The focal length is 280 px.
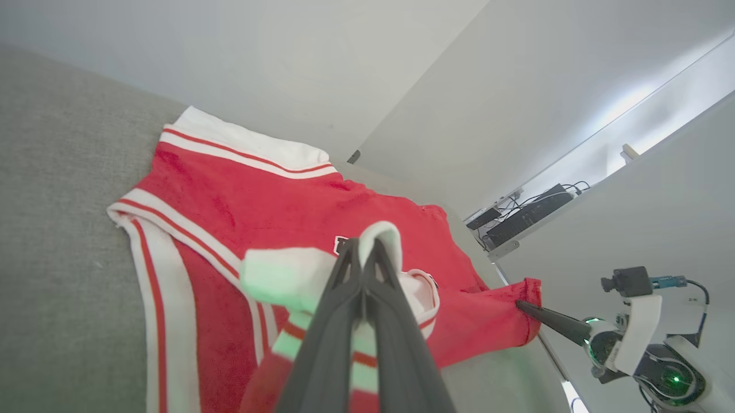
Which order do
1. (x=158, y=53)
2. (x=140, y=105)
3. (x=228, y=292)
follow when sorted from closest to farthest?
(x=228, y=292) → (x=140, y=105) → (x=158, y=53)

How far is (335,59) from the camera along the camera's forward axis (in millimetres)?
484

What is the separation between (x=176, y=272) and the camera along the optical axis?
15.8 cm

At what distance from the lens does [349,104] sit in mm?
570

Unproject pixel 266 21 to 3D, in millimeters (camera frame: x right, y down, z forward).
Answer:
(-144, -245, 397)

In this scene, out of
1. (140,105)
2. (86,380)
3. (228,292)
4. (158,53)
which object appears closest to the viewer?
(86,380)

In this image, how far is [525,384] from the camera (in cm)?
34.2

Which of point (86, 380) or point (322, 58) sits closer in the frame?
point (86, 380)

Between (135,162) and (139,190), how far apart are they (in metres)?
0.027

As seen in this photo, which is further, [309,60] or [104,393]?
[309,60]

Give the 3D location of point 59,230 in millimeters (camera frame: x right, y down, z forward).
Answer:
(-158, 21, 134)

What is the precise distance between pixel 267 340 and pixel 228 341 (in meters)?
0.023

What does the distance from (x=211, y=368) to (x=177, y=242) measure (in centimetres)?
7.7

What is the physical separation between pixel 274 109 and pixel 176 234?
38.6cm

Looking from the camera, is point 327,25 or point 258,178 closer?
point 258,178

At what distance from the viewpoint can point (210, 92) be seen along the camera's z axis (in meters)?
0.437

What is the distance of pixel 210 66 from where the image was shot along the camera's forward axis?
0.409m

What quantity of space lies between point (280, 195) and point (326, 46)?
315 millimetres

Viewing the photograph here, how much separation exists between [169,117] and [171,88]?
216mm

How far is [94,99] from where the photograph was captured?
20.5cm

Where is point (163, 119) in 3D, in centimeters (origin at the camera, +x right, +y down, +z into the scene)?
(-17.6, -6.2, 23.7)

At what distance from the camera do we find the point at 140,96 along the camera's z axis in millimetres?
240

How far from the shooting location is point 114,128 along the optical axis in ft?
0.648
